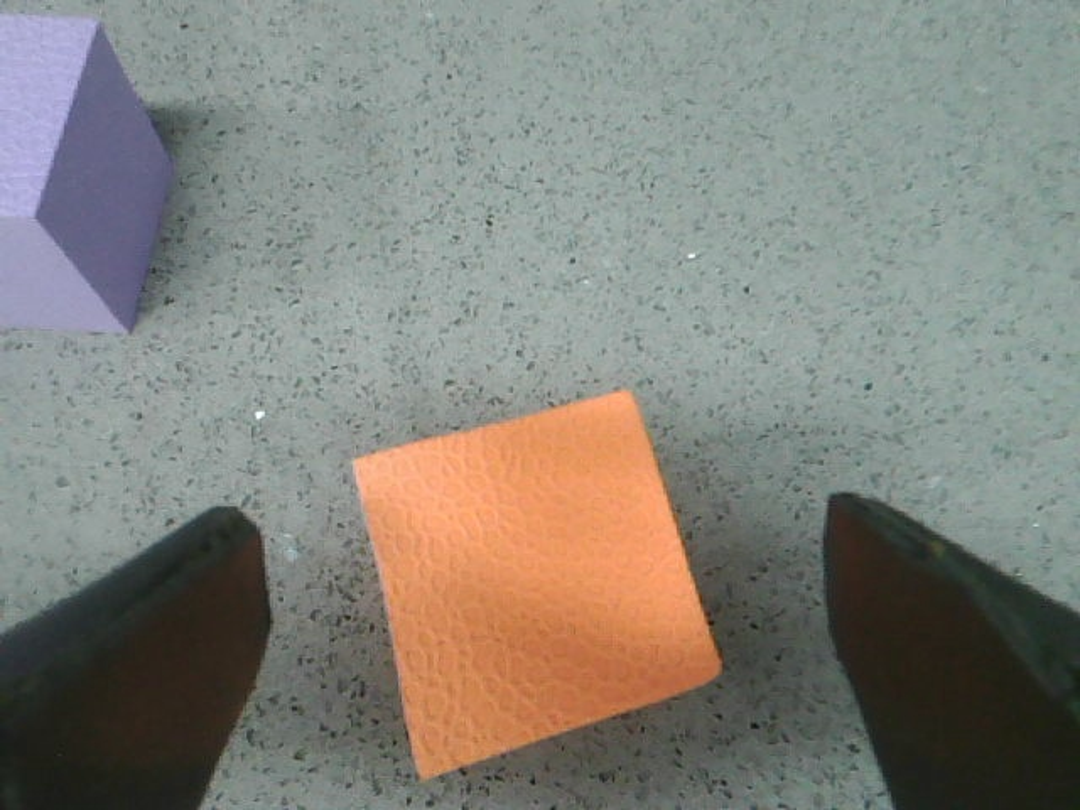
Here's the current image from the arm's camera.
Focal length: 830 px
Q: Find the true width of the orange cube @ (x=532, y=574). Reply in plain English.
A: The width of the orange cube @ (x=532, y=574) is 5.7 centimetres.
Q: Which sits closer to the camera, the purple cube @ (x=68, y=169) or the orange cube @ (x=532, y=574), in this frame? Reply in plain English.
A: Of the purple cube @ (x=68, y=169) and the orange cube @ (x=532, y=574), the one in front from the camera's view is the orange cube.
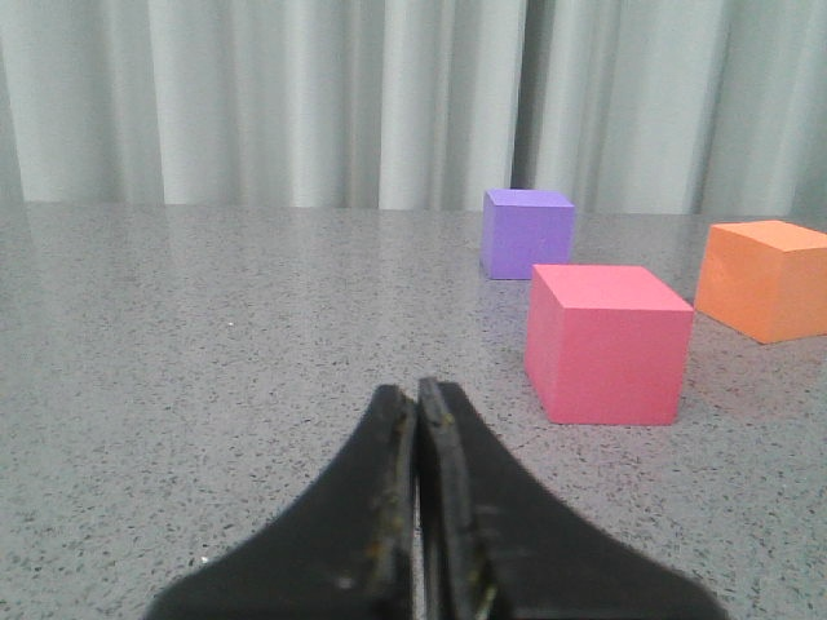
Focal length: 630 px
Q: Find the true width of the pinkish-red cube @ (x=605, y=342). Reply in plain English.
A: The width of the pinkish-red cube @ (x=605, y=342) is 8.1 centimetres.
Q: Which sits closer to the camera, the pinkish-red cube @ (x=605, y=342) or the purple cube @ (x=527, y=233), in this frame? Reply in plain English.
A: Of the pinkish-red cube @ (x=605, y=342) and the purple cube @ (x=527, y=233), the one in front from the camera's view is the pinkish-red cube.
